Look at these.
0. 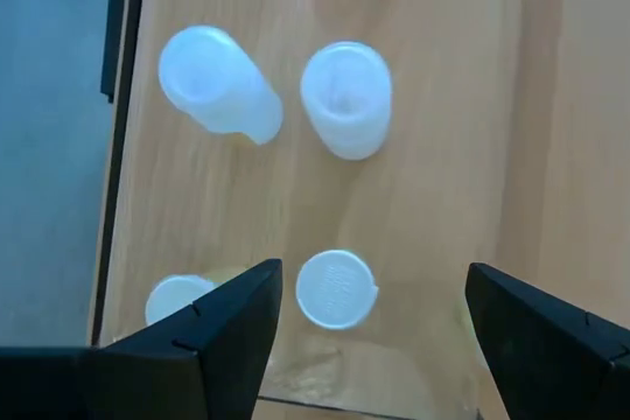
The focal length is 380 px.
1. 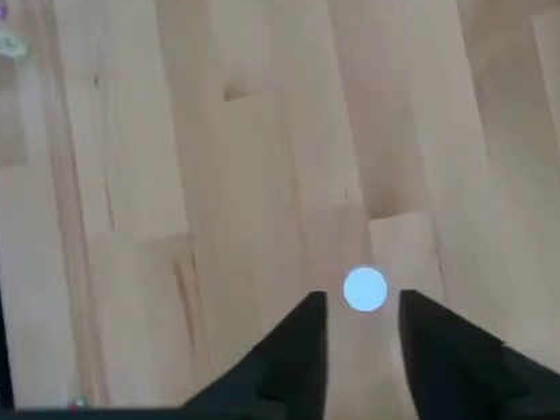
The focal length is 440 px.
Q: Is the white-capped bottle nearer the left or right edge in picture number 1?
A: Right.
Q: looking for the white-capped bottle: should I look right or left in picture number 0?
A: Left.
